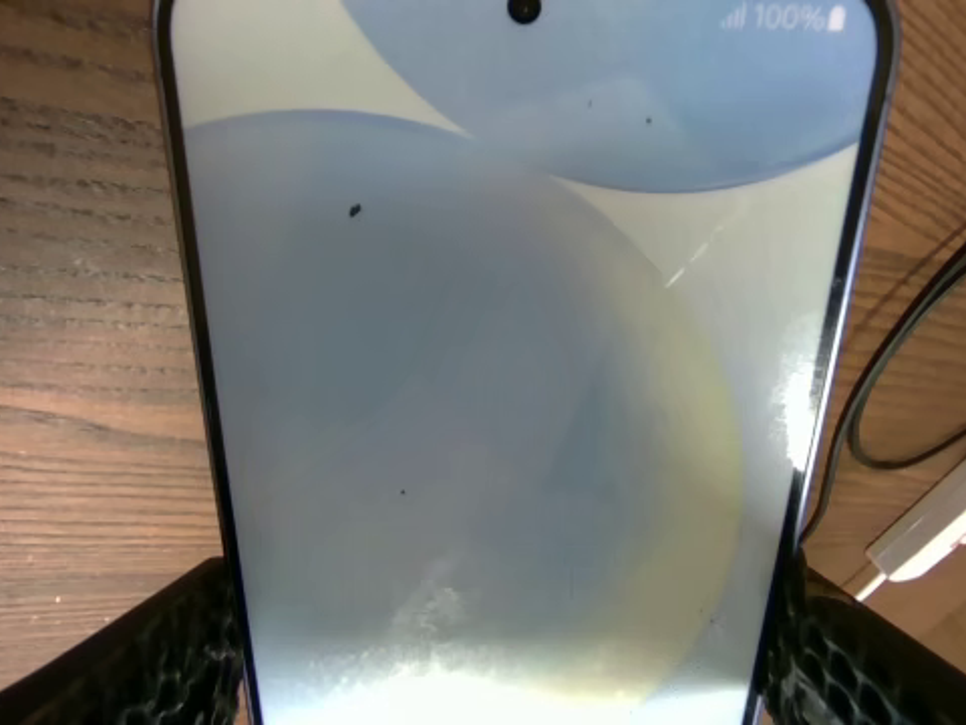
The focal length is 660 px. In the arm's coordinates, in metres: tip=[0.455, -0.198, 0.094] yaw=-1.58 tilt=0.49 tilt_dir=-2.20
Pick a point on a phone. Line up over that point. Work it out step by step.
Phone: at (520, 194)
Where the gripper would land: (512, 595)
Offset right in the image ~ 0.006 m
Offset up in the image ~ 0.056 m
Image right, in the arm's axes = (cos(yaw), sin(yaw)) = (cos(-1.58), sin(-1.58)) = (-0.009, -1.000)
Image up, in the arm's axes = (-sin(yaw), cos(yaw)) = (1.000, -0.009)
Move = offset right * image right + offset up * image up = 0.006 * (-0.009, -1.000) + 0.056 * (1.000, -0.009) = (0.056, -0.007) m
Goal = tip + move = (0.455, -0.198) + (0.056, -0.007) = (0.511, -0.205) m
Distance to move = sqrt(0.056**2 + (-0.007)**2) = 0.056 m
Lined up before moving (within 0.02 m)? 0.056 >= 0.02, so no
